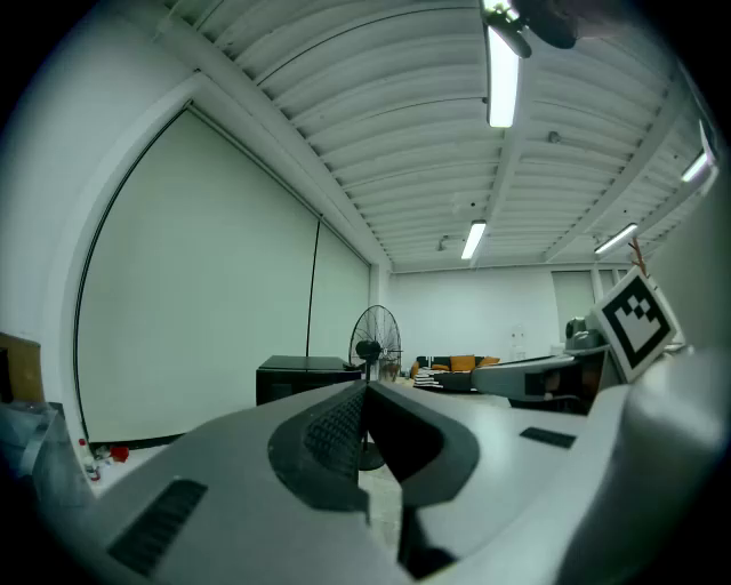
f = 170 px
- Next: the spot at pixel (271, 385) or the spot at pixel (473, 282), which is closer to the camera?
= spot at pixel (271, 385)
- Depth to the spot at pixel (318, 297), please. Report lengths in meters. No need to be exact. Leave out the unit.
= 2.0
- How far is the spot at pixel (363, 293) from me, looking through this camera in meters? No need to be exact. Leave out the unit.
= 3.3
